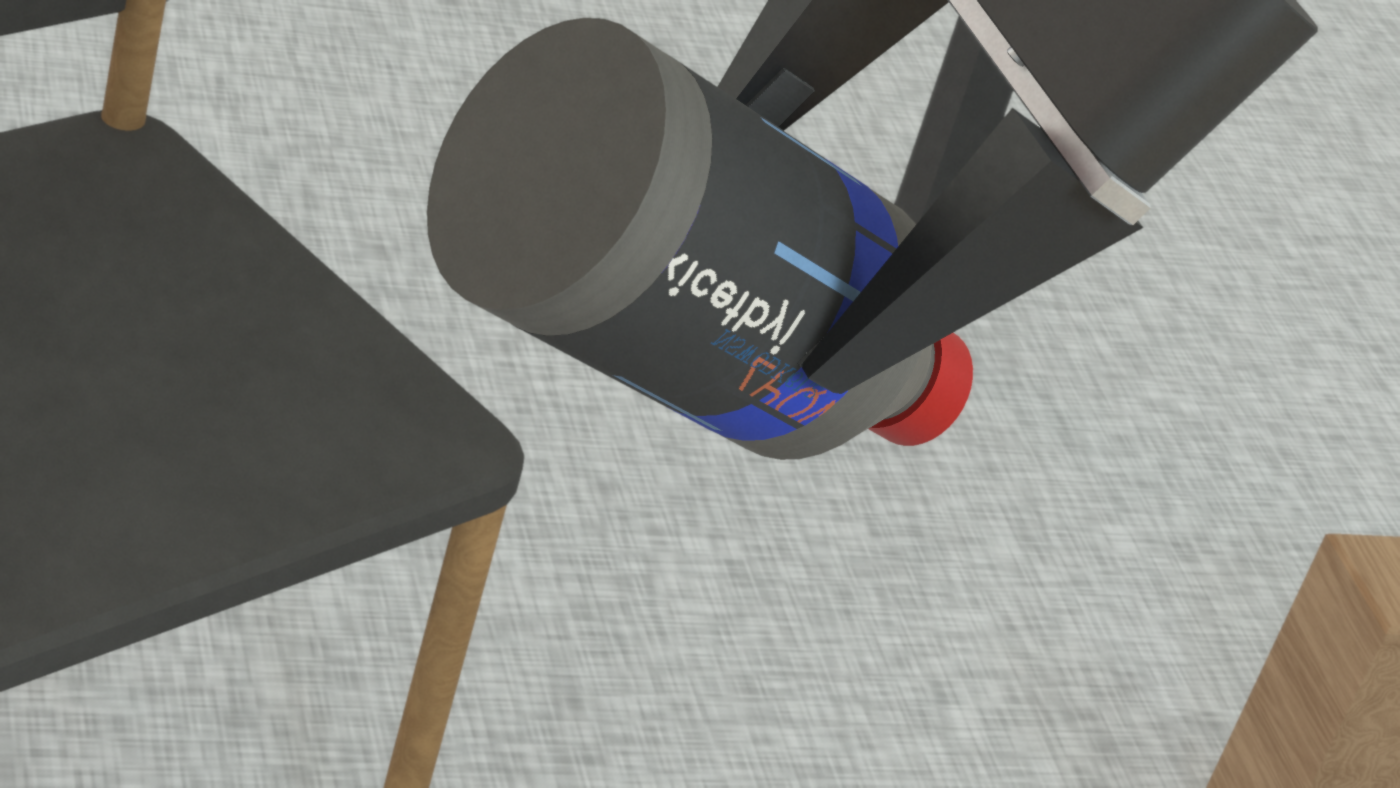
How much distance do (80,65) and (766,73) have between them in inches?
90.41

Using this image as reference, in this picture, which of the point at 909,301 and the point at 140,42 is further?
the point at 140,42

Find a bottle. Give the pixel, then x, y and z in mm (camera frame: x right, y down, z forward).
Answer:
(674,243), at (-5, -30, 623)

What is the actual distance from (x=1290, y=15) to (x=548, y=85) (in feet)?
0.500

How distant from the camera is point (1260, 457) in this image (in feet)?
9.397

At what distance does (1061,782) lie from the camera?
7.919ft

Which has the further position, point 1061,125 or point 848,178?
point 848,178

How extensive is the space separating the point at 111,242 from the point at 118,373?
13.2 centimetres

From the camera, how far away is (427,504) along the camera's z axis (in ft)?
5.724

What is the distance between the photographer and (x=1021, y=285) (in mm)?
647

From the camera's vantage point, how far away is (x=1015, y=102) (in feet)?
10.854

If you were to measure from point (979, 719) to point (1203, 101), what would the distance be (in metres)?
1.865

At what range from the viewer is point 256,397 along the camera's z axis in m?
1.781

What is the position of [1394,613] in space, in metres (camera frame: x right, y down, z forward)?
(0.489, 0.154, 2.170)

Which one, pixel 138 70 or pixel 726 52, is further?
pixel 726 52

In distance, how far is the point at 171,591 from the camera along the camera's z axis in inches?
64.10

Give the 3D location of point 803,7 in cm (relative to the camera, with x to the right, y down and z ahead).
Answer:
(2.3, -8.6, 68.3)

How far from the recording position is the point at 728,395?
662mm
